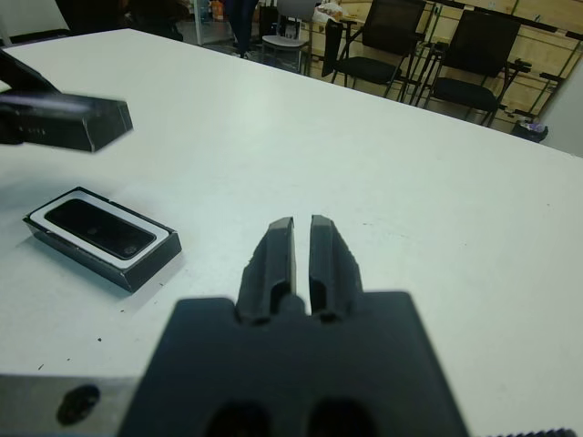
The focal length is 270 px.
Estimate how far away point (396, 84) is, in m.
2.324
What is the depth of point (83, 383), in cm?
14.8
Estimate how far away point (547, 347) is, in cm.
20.3
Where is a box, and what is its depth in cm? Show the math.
Position in the image: (138, 268)
Edges: (84, 266), (119, 204)
Size in the image = √((119 − 84)² + (266 − 204)²) = 71 px
Actual size ≈ 5.3 cm
Distance = focal length × actual size / size in the image = 270 × 5.3 / 71 = 20.2 cm
